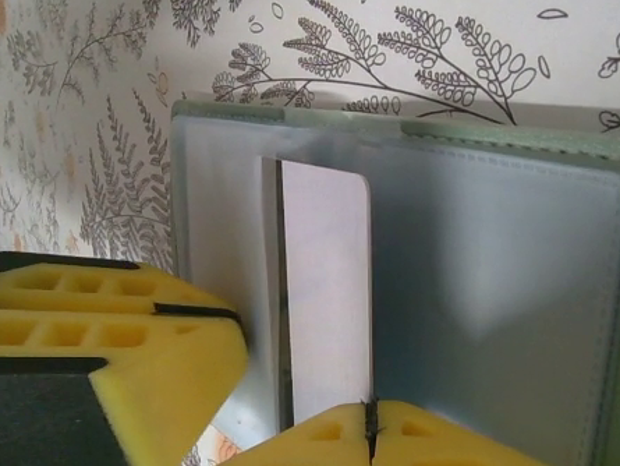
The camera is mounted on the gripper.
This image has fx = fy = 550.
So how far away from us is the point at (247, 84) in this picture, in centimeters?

15.2 cm

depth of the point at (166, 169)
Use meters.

0.202 m

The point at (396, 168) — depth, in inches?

4.0 in

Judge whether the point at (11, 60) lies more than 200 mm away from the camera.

Yes

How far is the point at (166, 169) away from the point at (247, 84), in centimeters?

6.3 cm

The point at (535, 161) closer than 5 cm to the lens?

No

